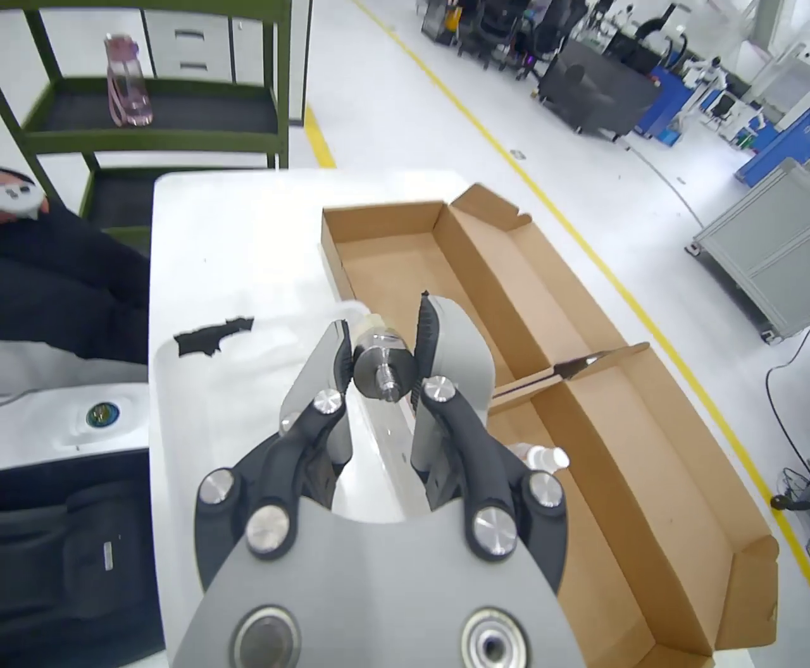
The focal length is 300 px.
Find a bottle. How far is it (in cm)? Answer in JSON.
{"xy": [130, 107], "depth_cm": 74.1}
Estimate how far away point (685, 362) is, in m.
1.484
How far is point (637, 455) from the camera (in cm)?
35.9
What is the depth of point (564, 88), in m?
2.734
